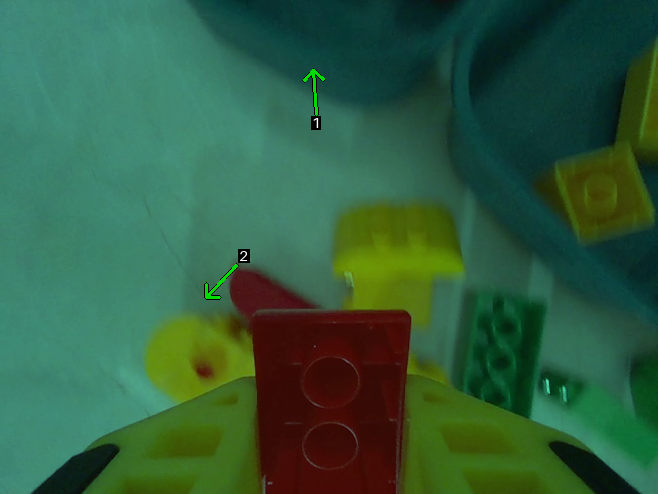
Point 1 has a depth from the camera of 7.2 in.
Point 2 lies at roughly 8.6 in from the camera.
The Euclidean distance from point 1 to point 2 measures 5.0 in.
